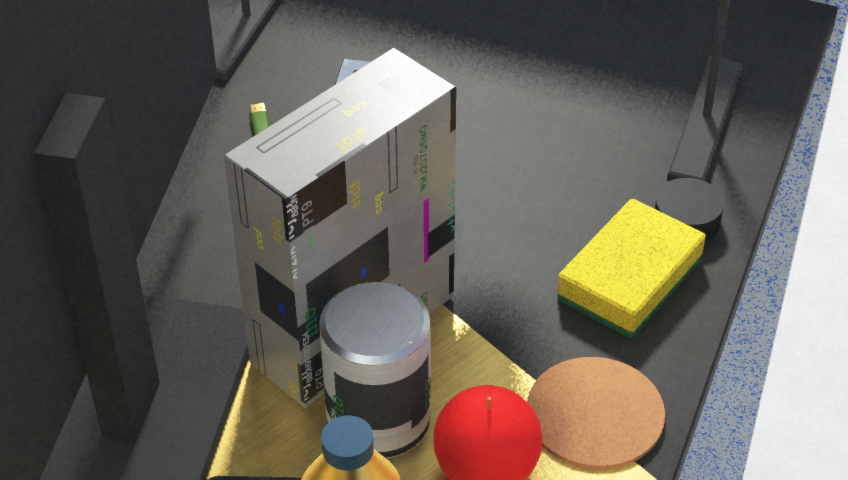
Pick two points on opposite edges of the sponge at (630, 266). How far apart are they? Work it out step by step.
True size ≈ 7.3 cm
Endpoints: (596, 236), (667, 298)
Apparent size = √((667 − 596)² + (298 − 236)²) = 94 px
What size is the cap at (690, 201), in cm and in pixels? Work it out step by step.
True size ≈ 5.6 cm
Endpoints: (664, 184), (720, 221)
Apparent size = √((720 − 664)² + (221 − 184)²) = 67 px
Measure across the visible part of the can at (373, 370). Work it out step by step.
True size ≈ 7.1 cm
Endpoints: (323, 371), (429, 369)
Apparent size = √((429 − 323)² + (371 − 369)²) = 106 px
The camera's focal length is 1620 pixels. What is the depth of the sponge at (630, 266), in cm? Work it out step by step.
Depth = focal length × true size ÷ apparent size = 1620 × 7.3 ÷ 94 = 125.8 cm
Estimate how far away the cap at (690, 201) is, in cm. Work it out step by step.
Depth = focal length × true size ÷ apparent size = 1620 × 5.6 ÷ 67 = 135.4 cm
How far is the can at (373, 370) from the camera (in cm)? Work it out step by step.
Depth = focal length × true size ÷ apparent size = 1620 × 7.1 ÷ 106 = 108.5 cm
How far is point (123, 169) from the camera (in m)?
1.109
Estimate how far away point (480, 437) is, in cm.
106.7
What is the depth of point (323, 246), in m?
1.073
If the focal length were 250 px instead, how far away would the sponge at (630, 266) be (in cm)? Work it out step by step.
Depth = focal length × true size ÷ apparent size = 250 × 7.3 ÷ 94 = 19.4 cm
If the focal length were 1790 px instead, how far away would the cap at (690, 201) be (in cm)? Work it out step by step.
Depth = focal length × true size ÷ apparent size = 1790 × 5.6 ÷ 67 = 149.6 cm
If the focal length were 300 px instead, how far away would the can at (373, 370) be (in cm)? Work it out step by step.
Depth = focal length × true size ÷ apparent size = 300 × 7.1 ÷ 106 = 20.1 cm
